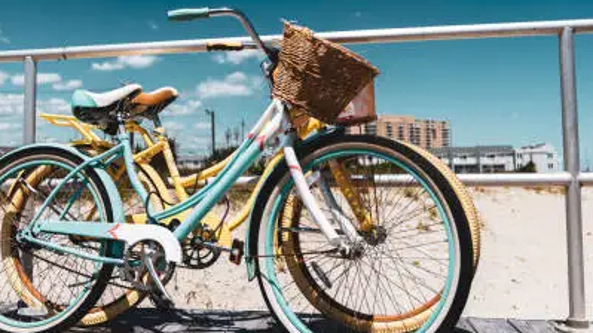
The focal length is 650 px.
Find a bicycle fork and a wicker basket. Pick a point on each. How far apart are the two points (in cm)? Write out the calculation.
Bicycle fork: at (309, 202), depth ≈ 203.2 cm
Wicker basket: at (323, 79), depth ≈ 194.3 cm
Difference across the image ≈ 37.7 cm
Depth difference = 203.2 - 194.3 = 8.9 cm
Total distance = √(difference across the image² + depth difference²) = √(37.7² + 8.9²) = 38.7 cm
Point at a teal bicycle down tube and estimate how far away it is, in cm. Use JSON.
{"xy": [202, 191], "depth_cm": 222.6}
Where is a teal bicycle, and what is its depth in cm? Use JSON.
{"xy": [296, 235], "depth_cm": 221.4}
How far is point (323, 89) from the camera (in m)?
1.959
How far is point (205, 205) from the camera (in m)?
2.199
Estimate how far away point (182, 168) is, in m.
2.476
